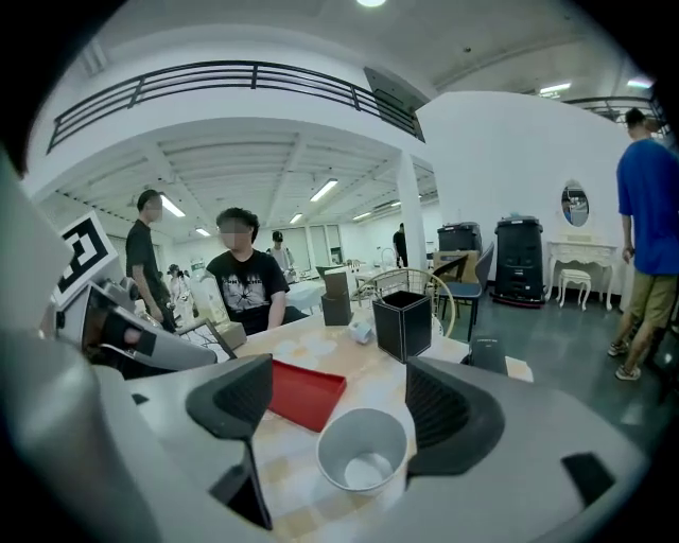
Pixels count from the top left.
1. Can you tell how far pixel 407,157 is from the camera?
2.19 m
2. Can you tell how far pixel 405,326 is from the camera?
0.26 m
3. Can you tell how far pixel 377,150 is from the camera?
2.08 m
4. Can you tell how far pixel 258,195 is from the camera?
3.20 m
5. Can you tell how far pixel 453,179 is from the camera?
2.21 m
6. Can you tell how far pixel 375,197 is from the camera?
4.62 m
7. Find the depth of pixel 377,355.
0.32 m
